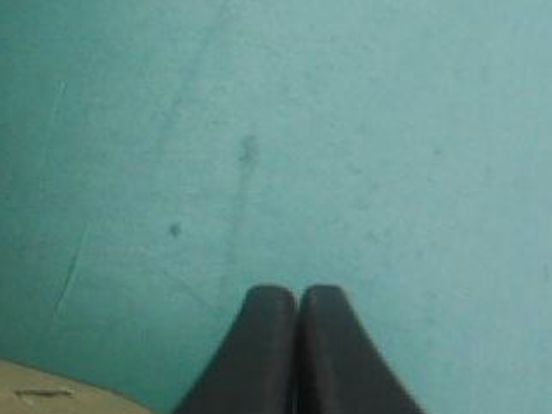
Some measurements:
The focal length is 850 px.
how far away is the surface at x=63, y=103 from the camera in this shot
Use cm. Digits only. 31.1
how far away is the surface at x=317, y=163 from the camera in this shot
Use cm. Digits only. 30.7
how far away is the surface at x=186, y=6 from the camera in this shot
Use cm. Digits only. 31.5
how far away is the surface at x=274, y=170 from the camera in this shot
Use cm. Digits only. 30.6
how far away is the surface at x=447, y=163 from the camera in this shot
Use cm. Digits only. 30.7
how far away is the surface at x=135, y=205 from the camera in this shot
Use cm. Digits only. 30.5
